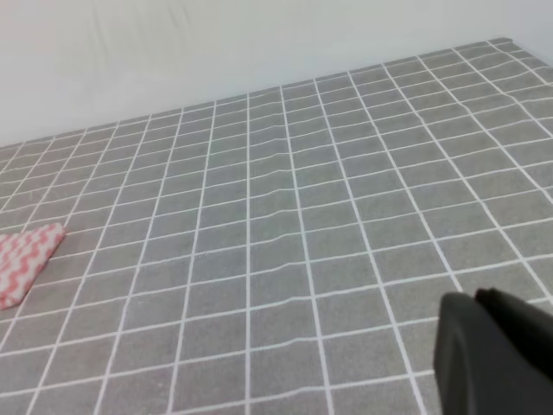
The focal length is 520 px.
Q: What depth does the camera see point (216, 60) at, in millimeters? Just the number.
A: 664
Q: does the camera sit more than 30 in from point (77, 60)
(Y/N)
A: N.
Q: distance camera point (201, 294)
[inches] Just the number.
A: 14.4
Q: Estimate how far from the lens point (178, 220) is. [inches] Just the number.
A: 17.9
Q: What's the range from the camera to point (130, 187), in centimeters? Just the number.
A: 52.4
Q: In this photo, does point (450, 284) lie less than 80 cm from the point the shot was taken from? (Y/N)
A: Y.
